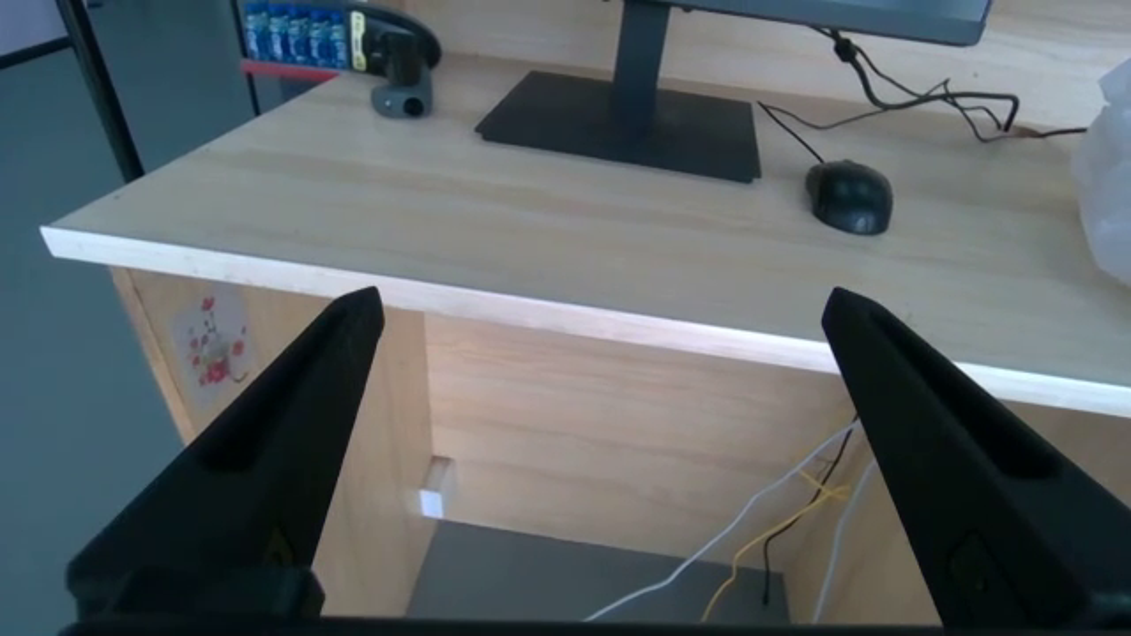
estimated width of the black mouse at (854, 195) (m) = 0.056
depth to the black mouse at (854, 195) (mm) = 370
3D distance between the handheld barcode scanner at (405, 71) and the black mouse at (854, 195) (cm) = 35.6
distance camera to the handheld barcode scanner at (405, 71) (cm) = 46.5
